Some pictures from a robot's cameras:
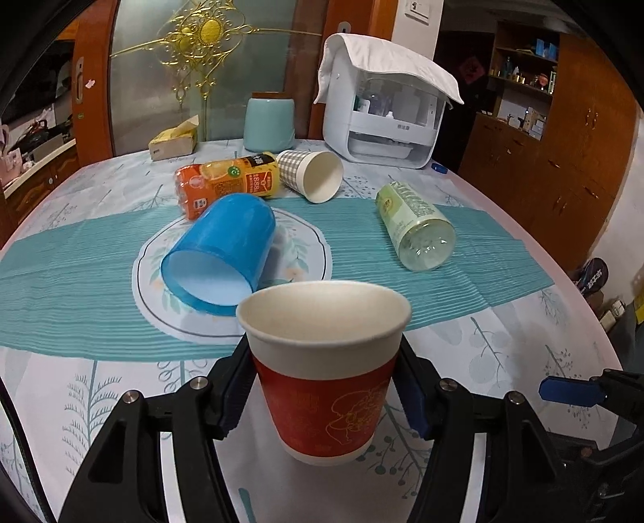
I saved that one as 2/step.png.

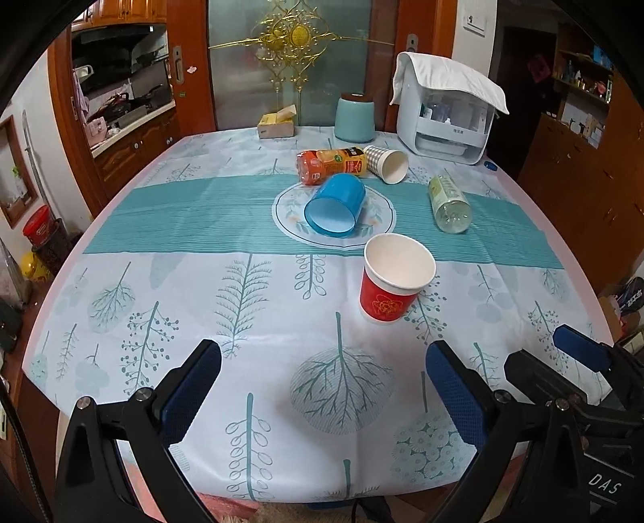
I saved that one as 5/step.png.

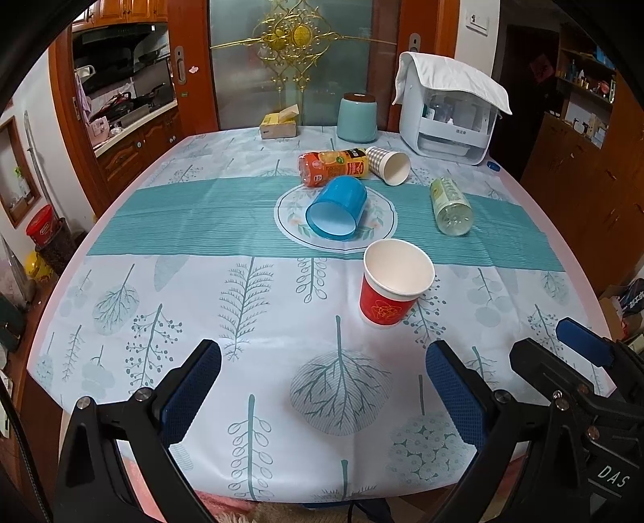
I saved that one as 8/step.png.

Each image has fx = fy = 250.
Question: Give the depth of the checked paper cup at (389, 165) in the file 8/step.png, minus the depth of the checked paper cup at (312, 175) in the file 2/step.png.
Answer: 12.9 cm

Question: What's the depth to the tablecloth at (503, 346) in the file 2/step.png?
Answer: roughly 18.7 cm

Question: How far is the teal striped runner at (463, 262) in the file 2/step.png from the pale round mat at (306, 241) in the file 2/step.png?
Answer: roughly 19.8 cm

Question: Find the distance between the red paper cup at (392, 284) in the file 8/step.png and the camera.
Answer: roughly 22.6 cm

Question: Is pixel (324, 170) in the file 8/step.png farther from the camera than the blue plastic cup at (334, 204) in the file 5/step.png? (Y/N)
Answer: Y

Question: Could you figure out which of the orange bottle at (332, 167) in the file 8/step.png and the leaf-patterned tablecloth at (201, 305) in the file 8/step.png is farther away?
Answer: the orange bottle

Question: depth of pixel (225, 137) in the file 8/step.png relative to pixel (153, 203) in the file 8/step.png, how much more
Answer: roughly 23.5 cm

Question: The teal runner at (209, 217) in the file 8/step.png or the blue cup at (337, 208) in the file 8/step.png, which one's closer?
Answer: the blue cup

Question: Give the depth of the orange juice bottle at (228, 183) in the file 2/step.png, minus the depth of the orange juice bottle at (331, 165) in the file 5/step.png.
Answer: -16.1 cm

